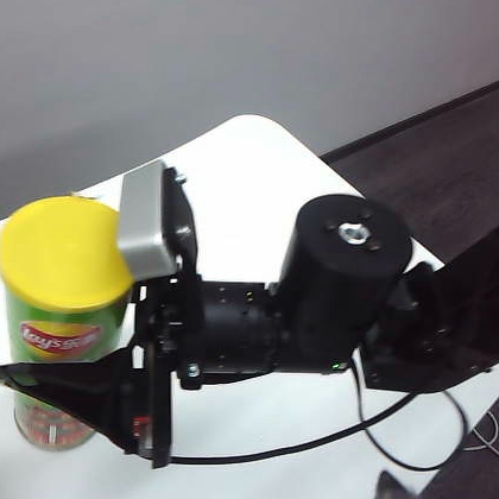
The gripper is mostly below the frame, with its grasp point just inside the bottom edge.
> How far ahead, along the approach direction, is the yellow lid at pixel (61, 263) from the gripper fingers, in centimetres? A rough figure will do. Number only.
17
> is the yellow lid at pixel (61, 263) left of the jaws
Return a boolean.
true
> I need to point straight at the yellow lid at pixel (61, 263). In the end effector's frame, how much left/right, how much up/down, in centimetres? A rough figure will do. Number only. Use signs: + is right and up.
[-7, -5]
